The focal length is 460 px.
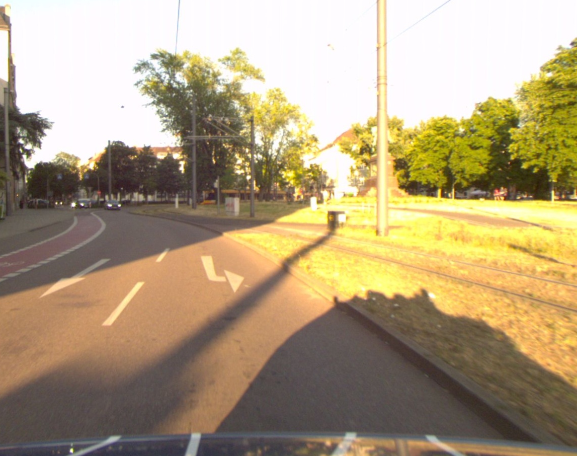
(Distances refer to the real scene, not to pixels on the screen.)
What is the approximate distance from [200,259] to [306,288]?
498 cm

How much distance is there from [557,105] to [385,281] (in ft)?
160

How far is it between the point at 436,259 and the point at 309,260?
348 cm

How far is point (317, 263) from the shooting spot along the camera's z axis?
11.1 meters

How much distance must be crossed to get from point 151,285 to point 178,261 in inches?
132

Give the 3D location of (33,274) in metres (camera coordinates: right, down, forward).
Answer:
(-6.16, 1.14, 10.02)

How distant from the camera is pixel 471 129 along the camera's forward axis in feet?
249

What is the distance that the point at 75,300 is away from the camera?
7.39 metres

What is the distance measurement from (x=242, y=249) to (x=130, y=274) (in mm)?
4977

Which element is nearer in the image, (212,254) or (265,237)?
(212,254)

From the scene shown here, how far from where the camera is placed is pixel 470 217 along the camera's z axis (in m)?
29.1

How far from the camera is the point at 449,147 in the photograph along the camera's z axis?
81.6 metres

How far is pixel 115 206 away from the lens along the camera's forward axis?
2347 inches

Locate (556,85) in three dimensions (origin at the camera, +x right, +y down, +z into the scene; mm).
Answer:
(24722, -13851, 49859)

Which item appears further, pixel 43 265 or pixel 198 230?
pixel 198 230

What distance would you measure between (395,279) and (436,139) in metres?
78.2

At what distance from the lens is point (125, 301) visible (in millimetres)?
7407

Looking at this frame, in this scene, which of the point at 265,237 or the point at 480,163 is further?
the point at 480,163

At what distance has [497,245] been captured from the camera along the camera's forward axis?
616 inches

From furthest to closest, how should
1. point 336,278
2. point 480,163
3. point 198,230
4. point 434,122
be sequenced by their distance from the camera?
point 434,122
point 480,163
point 198,230
point 336,278

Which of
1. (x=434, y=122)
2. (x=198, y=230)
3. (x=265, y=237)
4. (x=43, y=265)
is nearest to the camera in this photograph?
(x=43, y=265)

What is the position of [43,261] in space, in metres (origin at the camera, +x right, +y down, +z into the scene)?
(-7.14, 1.01, 12.12)

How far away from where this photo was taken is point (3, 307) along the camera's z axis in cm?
682
